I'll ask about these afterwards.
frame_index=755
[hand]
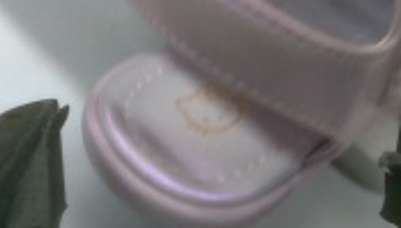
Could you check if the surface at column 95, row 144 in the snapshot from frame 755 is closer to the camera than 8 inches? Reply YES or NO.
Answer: YES
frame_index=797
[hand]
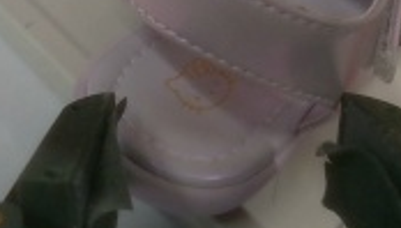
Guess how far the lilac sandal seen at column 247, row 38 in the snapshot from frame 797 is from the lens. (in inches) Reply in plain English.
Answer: About 3.5 inches.
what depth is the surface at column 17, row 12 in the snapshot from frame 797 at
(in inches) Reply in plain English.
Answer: It's about 5.6 inches away.
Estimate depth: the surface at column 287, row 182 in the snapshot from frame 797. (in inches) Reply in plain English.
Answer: 5.5 inches, roughly.
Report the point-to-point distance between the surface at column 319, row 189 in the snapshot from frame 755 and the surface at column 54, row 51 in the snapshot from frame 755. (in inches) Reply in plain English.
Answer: Approximately 3.9 inches.
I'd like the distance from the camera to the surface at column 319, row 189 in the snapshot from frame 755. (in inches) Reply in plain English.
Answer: 6.4 inches, roughly.
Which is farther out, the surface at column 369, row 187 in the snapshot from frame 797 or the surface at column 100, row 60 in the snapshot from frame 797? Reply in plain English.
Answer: The surface at column 100, row 60 in the snapshot from frame 797, it's more distant.
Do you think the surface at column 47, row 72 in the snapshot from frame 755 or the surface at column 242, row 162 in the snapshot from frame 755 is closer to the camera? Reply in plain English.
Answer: The surface at column 242, row 162 in the snapshot from frame 755 is nearer.
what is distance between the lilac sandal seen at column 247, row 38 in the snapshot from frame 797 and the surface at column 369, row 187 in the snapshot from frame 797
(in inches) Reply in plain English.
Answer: Best guess: 1.3 inches.
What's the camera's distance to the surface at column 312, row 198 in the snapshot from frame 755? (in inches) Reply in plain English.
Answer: That's 6.3 inches.
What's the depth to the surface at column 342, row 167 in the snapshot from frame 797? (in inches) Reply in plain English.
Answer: It's roughly 3.8 inches from the lens.
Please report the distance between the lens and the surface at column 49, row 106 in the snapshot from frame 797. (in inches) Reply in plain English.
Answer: Approximately 5.6 inches.
